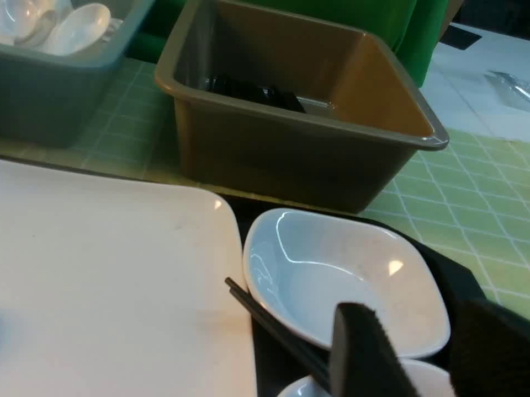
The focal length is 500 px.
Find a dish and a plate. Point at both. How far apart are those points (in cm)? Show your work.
Dish: at (324, 261), depth ≈ 37.1 cm
Plate: at (83, 261), depth ≈ 31.8 cm
Offset in the image plane ≈ 16.3 cm
Depth offset = 37.1 − 31.8 = 5.3 cm
Distance = √(offset in the image plane² + depth offset²) = √(16.3² + 5.3²) = 17.1 cm
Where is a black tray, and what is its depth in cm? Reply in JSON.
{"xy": [280, 370], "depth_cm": 28.0}
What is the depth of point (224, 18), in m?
0.59
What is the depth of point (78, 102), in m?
0.40
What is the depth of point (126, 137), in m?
0.47
